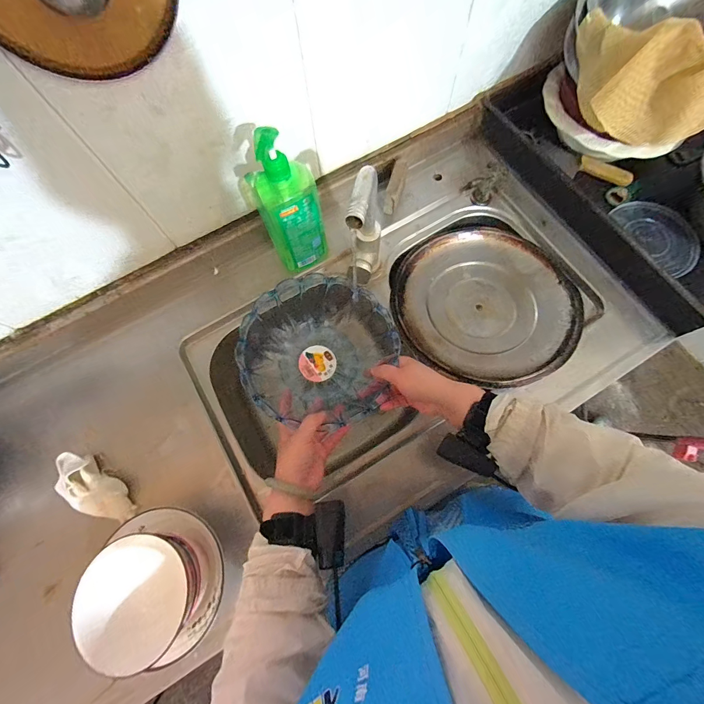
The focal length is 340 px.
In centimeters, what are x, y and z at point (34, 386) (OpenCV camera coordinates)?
(-55.7, 6.0, 59.0)

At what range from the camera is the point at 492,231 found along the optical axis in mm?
684

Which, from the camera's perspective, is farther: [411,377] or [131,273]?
[131,273]

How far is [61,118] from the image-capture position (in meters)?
0.378

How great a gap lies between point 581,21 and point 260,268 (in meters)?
0.667

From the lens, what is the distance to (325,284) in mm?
557

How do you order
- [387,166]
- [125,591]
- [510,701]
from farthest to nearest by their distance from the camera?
1. [387,166]
2. [125,591]
3. [510,701]

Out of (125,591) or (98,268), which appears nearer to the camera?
(125,591)

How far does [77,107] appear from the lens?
0.378m

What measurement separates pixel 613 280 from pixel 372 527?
606 millimetres

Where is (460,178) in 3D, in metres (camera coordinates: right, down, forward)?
(0.227, -0.362, 0.702)

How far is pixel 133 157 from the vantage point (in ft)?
1.467

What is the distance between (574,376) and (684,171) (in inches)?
18.66

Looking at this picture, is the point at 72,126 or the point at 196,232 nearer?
the point at 72,126

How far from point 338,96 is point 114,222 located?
0.407 m

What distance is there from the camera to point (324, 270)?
661 millimetres

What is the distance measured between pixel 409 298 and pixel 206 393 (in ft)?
1.355

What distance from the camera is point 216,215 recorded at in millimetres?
591

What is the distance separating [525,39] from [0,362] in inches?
42.92

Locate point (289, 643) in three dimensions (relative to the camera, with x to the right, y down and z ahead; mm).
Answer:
(-57, 270, 311)

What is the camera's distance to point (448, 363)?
58.5 cm

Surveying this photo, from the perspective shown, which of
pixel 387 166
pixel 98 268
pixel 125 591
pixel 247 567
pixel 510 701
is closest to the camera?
pixel 510 701

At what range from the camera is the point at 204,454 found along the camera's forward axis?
0.562m
